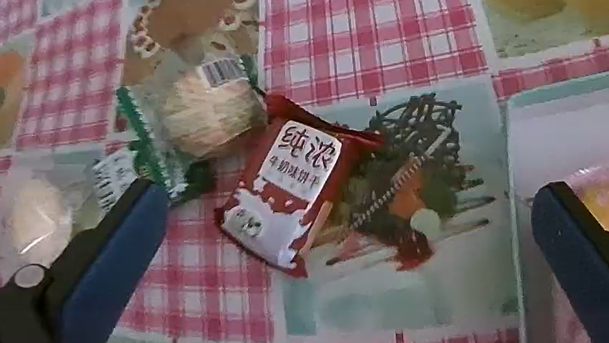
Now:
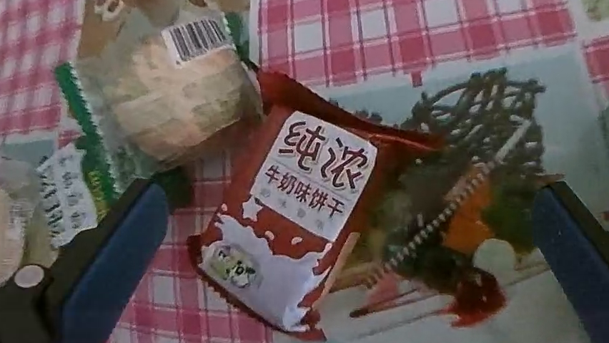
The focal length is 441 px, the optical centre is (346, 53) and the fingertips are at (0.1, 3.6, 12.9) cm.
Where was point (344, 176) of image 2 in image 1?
[320, 160]
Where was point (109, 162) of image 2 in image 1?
[158, 157]
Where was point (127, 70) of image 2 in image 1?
[172, 93]
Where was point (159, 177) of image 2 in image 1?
[194, 168]
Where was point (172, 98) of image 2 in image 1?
[205, 113]
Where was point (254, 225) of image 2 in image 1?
[261, 194]
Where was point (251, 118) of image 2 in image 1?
[260, 127]
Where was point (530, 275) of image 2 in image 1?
[451, 234]
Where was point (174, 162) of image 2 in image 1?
[205, 156]
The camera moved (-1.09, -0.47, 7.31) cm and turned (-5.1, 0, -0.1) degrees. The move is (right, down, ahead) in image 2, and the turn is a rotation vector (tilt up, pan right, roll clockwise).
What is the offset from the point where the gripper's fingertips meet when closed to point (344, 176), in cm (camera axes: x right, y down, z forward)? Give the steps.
Match in image 1: (320, 160)
Lens distortion: small
Corrected for the turn = (320, 160) rotated by (5.1, 0, 0.1) degrees = (320, 119)
Disparity in y = 119 - 176 = -57 px
Pixels from centre = 119 - 53 = 66 px
Depth = (focal length · move down - pixels from centre · move ahead) / disparity = (441 · (-0.47) - 66 · 7.31) / (-57) = (-207.27 - 482.46) / (-57) = -689.73 / (-57) = 12.1 cm
Right of the camera = (x - centre x) · depth / focal length = (344 - 346) · 12.1 / 441 = -0.1 cm
Down from the camera = (y - centre y) · depth / focal length = (176 - 53) · 12.1 / 441 = 3.4 cm
From the fingertips = (right, down, depth) - fingertips = (-0.1, 3.4, 12.1) - (0.1, 3.6, 12.9) = (-0.2, -0.2, -0.8) cm
Between the fingers? yes
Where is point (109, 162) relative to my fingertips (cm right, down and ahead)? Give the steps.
Match in image 1: (158, 157)
Lens distortion: too large to triangulate
Estimated depth ≈ 14.0 cm
Right of the camera ≈ -8.6 cm
Down from the camera ≈ 3.9 cm
From the fingertips = (right, down, depth) - fingertips = (-8.6, 3.9, 14.0) - (0.1, 3.6, 12.9) = (-8.7, 0.3, 1.1) cm
Between the fingers? no
